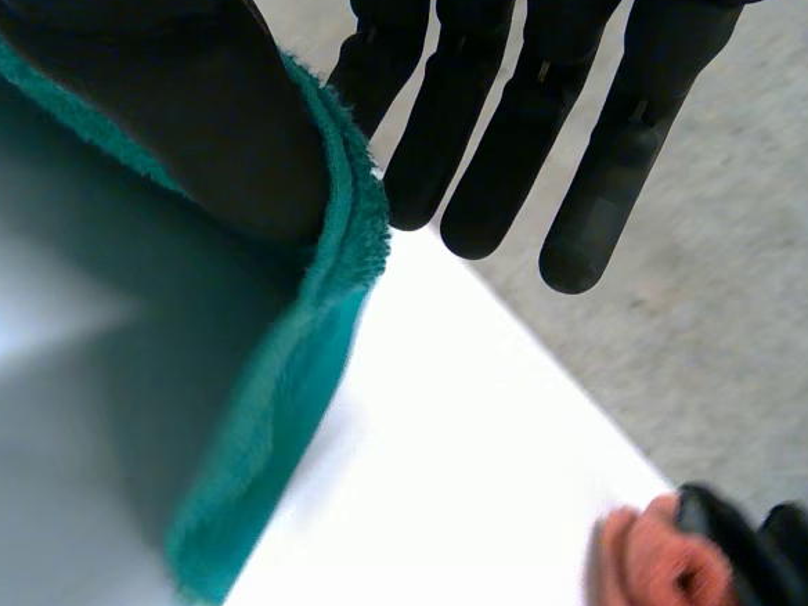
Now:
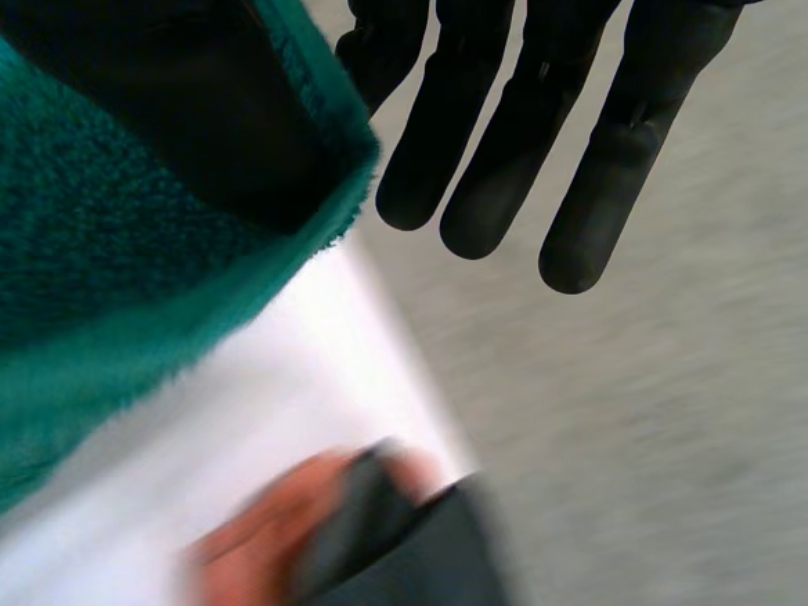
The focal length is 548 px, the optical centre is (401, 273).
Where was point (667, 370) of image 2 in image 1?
out of view
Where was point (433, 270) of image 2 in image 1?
[587, 300]
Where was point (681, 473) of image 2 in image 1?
out of view
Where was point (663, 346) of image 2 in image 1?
out of view
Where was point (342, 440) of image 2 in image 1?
[600, 501]
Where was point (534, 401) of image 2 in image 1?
[739, 411]
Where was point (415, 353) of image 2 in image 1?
[588, 394]
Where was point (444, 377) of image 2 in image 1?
[627, 411]
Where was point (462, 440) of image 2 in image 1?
[664, 476]
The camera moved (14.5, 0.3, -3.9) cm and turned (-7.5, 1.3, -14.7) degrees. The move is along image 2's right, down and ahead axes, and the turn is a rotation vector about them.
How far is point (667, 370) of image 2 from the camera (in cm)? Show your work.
Match in image 1: out of view, so can't triangulate
Estimated depth: about 56.0 cm
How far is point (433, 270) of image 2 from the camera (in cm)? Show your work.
Match in image 1: (587, 300)
Lens distortion: small
Corrected for the turn = (587, 300) rotated by (7.5, -1.3, 14.7) degrees = (569, 273)
Parallax in x = 569 - 433 = 136 px
Pixels from centre = 569 - 401 = 168 px
Depth = (focal length * move right - pixels from centre * move ahead) / parallax = (548 * 14.5 - 168 * (-3.9)) / 136 = (7946 - (-655.2)) / 136 = 8601.2 / 136 = 63.2 cm
